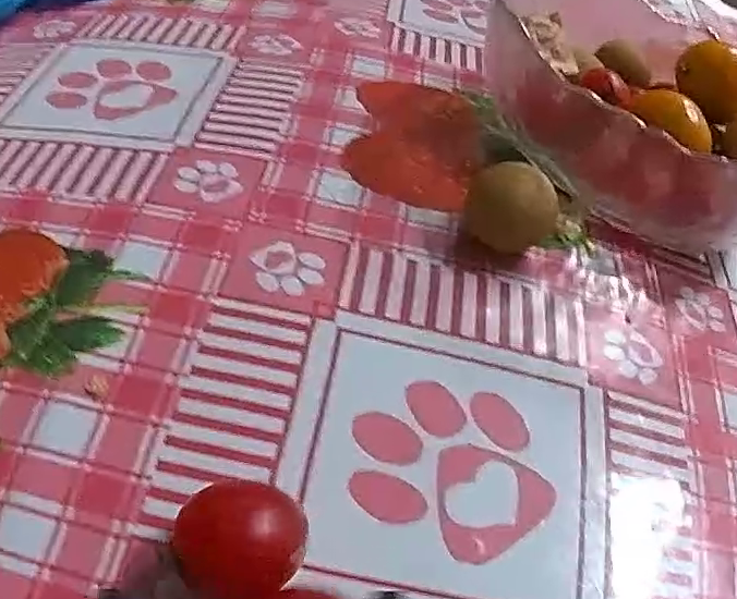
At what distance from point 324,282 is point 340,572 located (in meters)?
0.077

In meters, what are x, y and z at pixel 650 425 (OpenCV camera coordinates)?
(0.075, 0.029, 0.165)

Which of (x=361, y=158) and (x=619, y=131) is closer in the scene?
(x=619, y=131)

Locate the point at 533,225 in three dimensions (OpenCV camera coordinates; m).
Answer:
(0.046, -0.021, 0.182)

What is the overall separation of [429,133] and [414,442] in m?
0.122

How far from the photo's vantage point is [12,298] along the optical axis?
0.157m

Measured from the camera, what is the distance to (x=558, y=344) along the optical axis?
0.176m

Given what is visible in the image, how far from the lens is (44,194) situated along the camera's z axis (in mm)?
183

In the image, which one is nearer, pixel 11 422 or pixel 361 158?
pixel 11 422

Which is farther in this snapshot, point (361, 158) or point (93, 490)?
point (361, 158)

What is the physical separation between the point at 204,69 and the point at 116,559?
184mm

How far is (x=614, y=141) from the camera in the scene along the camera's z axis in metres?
0.180

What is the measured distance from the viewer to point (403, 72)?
0.256 m

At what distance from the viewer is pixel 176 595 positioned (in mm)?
116

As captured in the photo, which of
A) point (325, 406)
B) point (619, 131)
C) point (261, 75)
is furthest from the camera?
point (261, 75)

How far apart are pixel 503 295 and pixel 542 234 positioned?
0.83 inches

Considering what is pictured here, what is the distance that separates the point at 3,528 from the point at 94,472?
2.3 cm

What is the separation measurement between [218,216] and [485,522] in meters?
0.109

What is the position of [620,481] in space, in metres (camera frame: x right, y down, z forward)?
(0.063, 0.041, 0.152)

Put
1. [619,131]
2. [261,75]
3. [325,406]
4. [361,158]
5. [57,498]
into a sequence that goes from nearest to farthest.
[57,498] → [325,406] → [619,131] → [361,158] → [261,75]

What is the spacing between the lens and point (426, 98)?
0.806 ft

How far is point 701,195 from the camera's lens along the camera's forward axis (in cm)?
18.0

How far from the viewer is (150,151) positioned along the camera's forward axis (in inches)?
7.89
